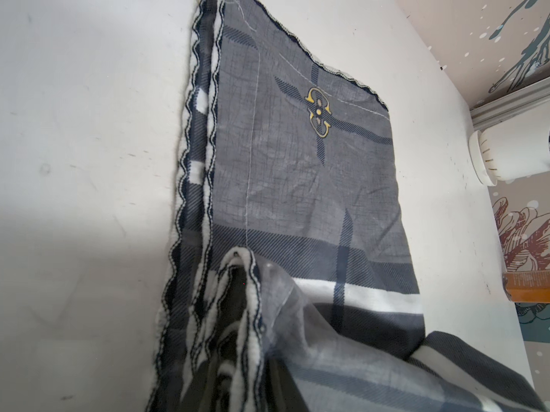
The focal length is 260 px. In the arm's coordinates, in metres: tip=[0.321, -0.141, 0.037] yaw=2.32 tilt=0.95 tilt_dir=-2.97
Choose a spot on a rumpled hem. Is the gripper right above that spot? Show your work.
Rumpled hem: at (250, 316)
Going straight down, the gripper lands at: (210, 358)
Offset right in the picture ≈ -0.012 m, after correcting for the viewing angle (in raw pixels, the point is right of the landing spot)
Offset up in the picture ≈ 0.018 m
Picture right, in the arm's axes = (cos(yaw), sin(yaw)) = (cos(2.32), sin(2.32)) = (-0.681, 0.732)
Picture up, in the arm's axes = (-sin(yaw), cos(yaw)) = (-0.732, -0.681)
Move = offset right × picture right + offset up × picture up = -0.012 × (-0.681, 0.732) + 0.018 × (-0.732, -0.681) = (-0.005, -0.021) m
New position = tip + move = (0.321, -0.141) + (-0.005, -0.021) = (0.316, -0.162) m
Distance to move = √((-0.005)² + (-0.021)²) = 0.022 m
Lined up (within 0.02 m)? 0.022 ≥ 0.02, so no
